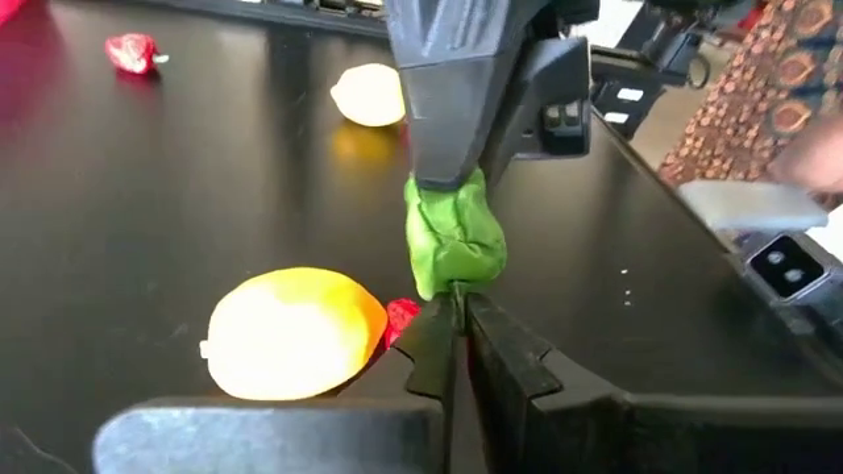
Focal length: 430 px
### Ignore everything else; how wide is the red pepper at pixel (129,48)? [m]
0.038

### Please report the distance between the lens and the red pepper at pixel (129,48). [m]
0.349

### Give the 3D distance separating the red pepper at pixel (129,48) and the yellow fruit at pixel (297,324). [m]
0.326

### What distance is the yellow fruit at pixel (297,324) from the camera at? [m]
0.171

